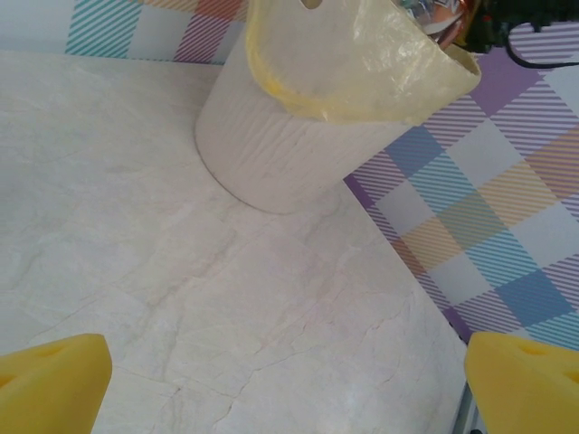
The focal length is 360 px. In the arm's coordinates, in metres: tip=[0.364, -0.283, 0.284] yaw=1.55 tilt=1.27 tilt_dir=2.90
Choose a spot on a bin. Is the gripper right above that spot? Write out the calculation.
Bin: pixel (281, 154)
Spot straight below the gripper: below the image
Error right in the image ≈ 0.094 m
Error up in the image ≈ 0.306 m
Image right, in the arm's axes = (cos(yaw), sin(yaw)) = (cos(1.55), sin(1.55)) = (0.021, 1.000)
Image up, in the arm's axes = (-sin(yaw), cos(yaw)) = (-1.000, 0.021)
Move = error right * image right + error up * image up = 0.094 * (0.021, 1.000) + 0.306 * (-1.000, 0.021) = (-0.304, 0.100) m
Target = tip + move = (0.364, -0.283) + (-0.304, 0.100) = (0.060, -0.183) m
Distance to move = sqrt((-0.304)^2 + 0.100^2) = 0.320 m
Lined up (within 0.02 m)? 0.320 >= 0.02, so no
